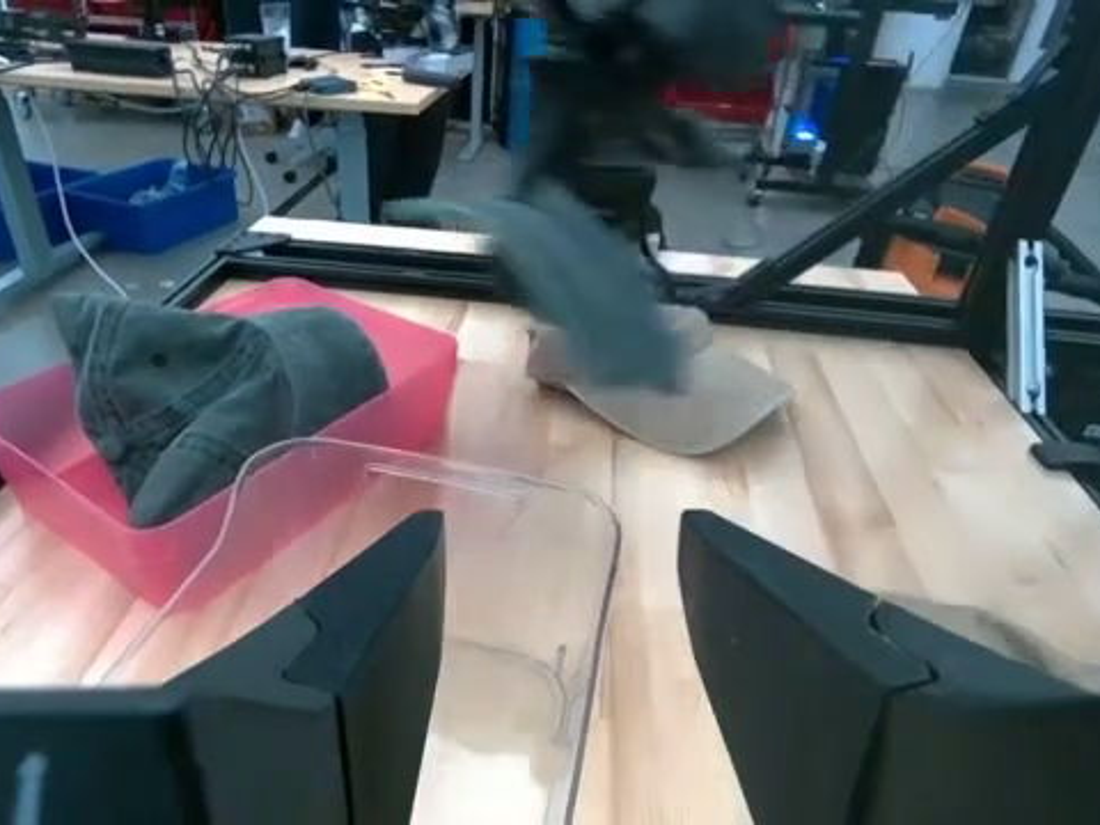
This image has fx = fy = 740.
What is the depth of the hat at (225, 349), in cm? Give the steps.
Actual size ≈ 15.6 cm
Opposite edges: (83, 425), (306, 307)
Size in the image = √((306 - 83)² + (425 - 307)²) = 252 px
Depth = focal length × actual size / size in the image = 740 × 15.6 / 252 = 45.8 cm
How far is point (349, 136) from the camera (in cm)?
217.7
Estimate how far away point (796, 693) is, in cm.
7.2
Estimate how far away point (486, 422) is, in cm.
56.2
